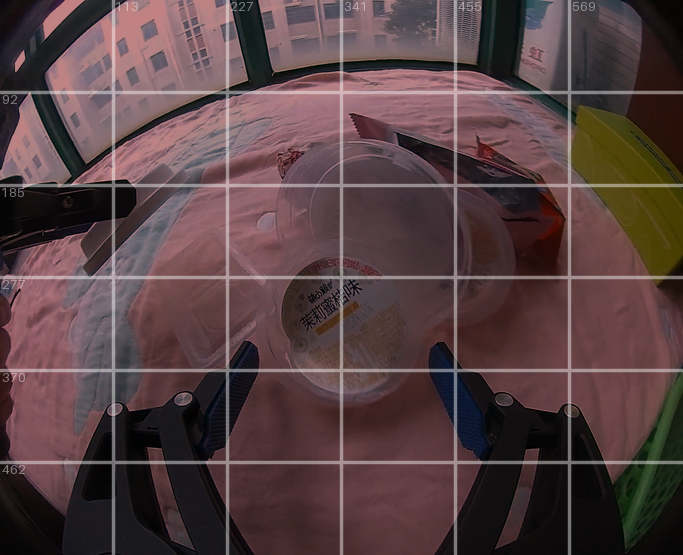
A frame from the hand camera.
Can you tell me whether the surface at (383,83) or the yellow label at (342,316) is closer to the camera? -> yellow label at (342,316)
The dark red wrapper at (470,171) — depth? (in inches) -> 4.6
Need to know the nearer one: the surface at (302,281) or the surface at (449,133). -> surface at (302,281)
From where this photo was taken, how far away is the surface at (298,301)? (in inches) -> 4.4
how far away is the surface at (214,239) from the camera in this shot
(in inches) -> 7.6
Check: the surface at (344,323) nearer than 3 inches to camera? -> No.
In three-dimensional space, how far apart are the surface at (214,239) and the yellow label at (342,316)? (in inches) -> 5.6
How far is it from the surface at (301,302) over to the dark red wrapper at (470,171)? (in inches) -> 4.1
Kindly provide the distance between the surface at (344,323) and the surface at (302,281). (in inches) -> 1.0
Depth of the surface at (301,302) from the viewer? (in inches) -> 4.4
